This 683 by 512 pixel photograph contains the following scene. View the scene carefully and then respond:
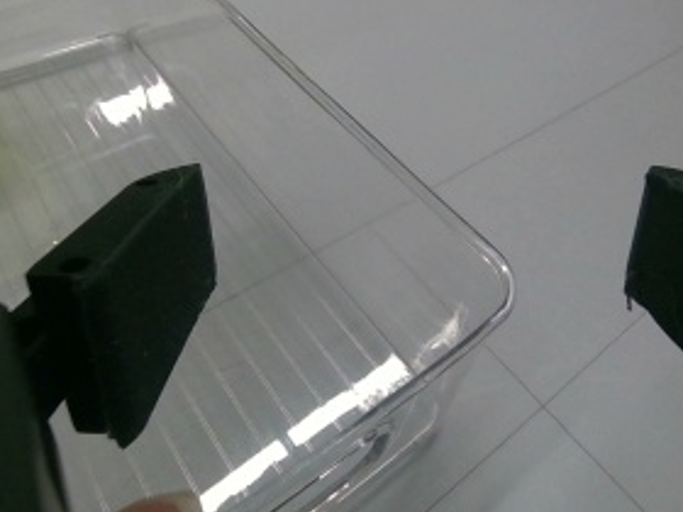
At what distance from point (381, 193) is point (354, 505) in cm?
11.8

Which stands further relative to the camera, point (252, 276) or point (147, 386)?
point (252, 276)

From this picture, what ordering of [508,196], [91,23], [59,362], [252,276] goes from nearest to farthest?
[59,362] < [252,276] < [508,196] < [91,23]

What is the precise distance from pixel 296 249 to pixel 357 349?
0.047 meters

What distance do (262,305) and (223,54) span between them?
0.154 metres

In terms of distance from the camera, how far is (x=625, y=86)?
0.268 meters

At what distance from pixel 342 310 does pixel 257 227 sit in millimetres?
49

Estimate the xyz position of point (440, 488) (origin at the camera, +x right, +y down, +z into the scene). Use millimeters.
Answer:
(28, 66, 150)

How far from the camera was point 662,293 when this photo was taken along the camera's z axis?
0.086m

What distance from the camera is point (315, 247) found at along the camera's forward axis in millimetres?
201

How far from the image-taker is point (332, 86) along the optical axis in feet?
0.852

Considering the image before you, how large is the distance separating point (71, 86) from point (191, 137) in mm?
70

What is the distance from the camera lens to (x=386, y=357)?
174mm

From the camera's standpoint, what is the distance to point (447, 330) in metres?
0.180

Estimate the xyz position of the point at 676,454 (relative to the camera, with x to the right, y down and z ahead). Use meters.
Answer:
(0.103, 0.061, 0.155)

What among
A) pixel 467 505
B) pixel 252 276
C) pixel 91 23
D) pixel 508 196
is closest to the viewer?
pixel 467 505

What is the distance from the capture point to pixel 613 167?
230 millimetres

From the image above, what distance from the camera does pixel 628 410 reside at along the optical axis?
0.163 meters

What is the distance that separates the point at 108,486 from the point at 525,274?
5.90 inches

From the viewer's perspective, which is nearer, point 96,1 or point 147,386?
point 147,386

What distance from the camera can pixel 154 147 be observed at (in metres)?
0.232

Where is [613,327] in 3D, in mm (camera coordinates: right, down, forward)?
(97, 26, 181)

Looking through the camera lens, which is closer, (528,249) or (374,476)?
(374,476)
